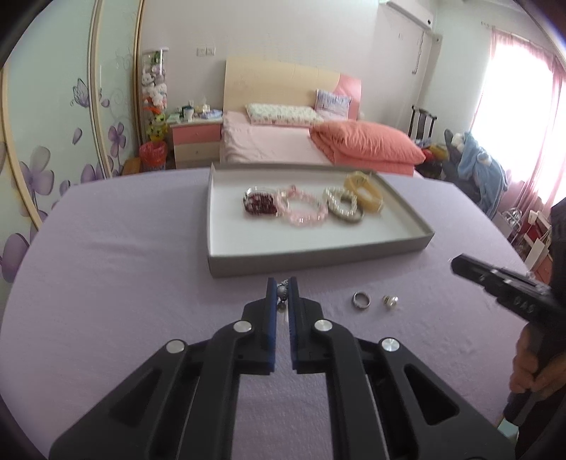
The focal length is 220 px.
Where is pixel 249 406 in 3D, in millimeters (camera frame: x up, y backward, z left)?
(-141, -131, 27)

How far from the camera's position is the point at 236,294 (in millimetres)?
211

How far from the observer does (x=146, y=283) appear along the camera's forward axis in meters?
0.198

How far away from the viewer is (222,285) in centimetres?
21.6

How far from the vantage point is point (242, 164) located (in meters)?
0.357

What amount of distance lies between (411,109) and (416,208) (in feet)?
9.903

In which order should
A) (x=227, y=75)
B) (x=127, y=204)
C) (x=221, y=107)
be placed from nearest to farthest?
(x=127, y=204), (x=227, y=75), (x=221, y=107)

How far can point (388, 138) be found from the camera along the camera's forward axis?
118.4 cm

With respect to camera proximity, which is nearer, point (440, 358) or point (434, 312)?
point (440, 358)

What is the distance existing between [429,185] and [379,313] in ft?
1.707

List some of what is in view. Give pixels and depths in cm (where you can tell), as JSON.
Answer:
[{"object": "small silver earring", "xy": [282, 292]}, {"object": "pearl bracelet", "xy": [344, 205]}, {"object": "pink bead bracelet", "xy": [304, 211]}, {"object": "silver ring", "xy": [361, 300]}, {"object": "nightstand", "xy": [195, 138], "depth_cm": 166.4}, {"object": "dark red bracelet", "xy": [260, 205]}]

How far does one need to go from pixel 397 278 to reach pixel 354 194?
167 millimetres

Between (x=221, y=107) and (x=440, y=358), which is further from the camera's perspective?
(x=221, y=107)

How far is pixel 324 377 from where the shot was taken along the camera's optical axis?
15.7 centimetres

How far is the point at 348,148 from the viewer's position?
1123 mm

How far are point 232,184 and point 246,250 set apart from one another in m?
0.146

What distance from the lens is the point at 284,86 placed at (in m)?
1.799

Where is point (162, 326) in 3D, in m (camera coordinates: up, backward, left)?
(-0.090, -0.169, 0.114)
